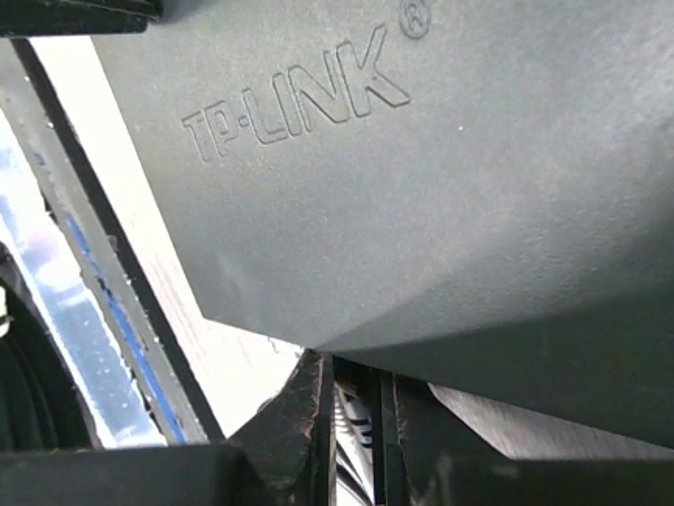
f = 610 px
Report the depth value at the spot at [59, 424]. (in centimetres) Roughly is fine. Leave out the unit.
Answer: 91
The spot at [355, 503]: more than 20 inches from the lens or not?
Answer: no
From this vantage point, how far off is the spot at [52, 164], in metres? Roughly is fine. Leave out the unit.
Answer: 0.40
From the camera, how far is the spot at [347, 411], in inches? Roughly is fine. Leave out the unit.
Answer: 5
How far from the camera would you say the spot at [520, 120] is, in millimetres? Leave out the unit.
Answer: 66
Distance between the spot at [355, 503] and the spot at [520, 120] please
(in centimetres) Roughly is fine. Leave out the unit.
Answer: 18
